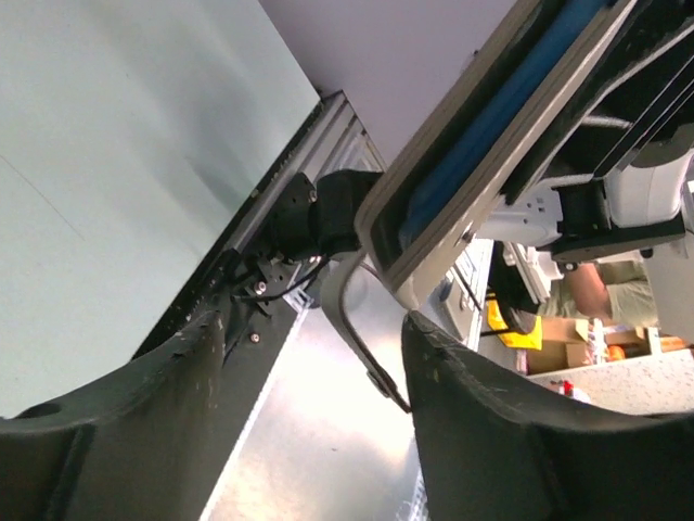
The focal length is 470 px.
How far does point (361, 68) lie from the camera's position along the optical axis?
0.712 meters

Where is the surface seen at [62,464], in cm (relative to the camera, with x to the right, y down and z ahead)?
(-3.3, 2.3, 5.1)

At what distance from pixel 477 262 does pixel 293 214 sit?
2.216 feet

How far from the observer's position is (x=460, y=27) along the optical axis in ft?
2.077

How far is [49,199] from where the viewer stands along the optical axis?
0.356m

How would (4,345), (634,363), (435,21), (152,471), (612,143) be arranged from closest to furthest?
(152,471) → (612,143) → (4,345) → (435,21) → (634,363)

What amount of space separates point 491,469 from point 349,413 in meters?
0.566

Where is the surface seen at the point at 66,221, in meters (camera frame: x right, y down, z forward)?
(-0.228, -0.031, 0.364)

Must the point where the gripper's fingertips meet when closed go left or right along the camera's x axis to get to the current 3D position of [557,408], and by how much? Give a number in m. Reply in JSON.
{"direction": "right", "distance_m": 0.044}

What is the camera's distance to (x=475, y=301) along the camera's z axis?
1.044 meters

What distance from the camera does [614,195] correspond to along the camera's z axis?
435mm

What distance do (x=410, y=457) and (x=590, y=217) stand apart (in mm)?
434

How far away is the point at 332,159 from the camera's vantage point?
2.275 ft

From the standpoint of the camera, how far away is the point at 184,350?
0.340 feet

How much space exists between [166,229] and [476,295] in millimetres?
772

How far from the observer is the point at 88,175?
0.387 meters

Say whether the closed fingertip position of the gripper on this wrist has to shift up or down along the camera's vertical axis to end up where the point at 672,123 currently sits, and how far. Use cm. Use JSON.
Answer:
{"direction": "up", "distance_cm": 9.6}

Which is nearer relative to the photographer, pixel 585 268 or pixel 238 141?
pixel 238 141

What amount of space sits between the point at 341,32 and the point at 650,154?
1.654 feet

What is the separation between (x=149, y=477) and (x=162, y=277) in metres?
0.377

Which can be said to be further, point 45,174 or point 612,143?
point 45,174

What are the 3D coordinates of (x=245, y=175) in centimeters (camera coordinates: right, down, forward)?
(-12.0, -10.0, 54.5)

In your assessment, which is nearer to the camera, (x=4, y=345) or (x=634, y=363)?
(x=4, y=345)

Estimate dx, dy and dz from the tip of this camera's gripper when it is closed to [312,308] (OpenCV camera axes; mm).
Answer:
(-33, 42, 443)

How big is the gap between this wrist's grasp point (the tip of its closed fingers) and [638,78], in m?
0.139

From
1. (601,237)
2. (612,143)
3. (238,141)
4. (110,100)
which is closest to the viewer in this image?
(612,143)

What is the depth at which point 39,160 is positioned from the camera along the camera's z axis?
35.6 centimetres
